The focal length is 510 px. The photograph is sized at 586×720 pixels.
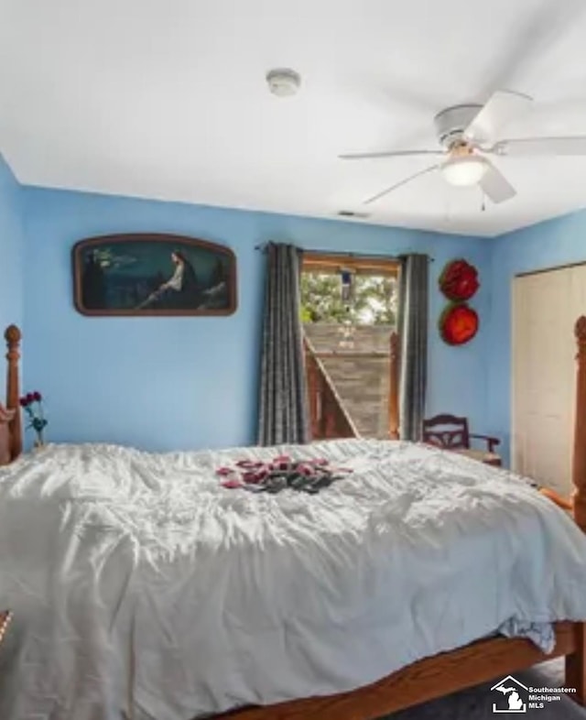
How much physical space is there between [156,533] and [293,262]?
265 cm

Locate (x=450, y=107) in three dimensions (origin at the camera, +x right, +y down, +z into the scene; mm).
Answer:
(682, -1089, 2209)

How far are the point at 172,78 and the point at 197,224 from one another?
173cm

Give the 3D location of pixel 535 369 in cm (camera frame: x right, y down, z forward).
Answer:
(196, 8, 414)

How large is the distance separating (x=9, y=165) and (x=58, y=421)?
1.59m

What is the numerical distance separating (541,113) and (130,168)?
217 cm

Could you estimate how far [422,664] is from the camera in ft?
5.33

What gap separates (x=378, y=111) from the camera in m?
2.27

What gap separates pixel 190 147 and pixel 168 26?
992 millimetres

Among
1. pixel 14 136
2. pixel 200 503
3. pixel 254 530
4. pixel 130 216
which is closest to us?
pixel 254 530

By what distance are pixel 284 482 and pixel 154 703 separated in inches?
41.9

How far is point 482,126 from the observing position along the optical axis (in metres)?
2.06

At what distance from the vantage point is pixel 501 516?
1770mm

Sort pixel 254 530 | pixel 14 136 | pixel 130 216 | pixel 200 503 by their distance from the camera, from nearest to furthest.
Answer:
pixel 254 530 < pixel 200 503 < pixel 14 136 < pixel 130 216

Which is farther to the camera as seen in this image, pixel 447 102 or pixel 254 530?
pixel 447 102

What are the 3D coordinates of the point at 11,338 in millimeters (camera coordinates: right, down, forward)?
(-1339, -102, 2434)

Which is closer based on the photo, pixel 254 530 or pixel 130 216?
pixel 254 530

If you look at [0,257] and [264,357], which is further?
[264,357]

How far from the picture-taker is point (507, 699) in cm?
192

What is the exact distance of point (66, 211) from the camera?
340 centimetres

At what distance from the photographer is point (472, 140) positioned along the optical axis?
2.21 m

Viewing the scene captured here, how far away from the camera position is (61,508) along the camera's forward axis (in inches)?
62.5

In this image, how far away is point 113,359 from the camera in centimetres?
352
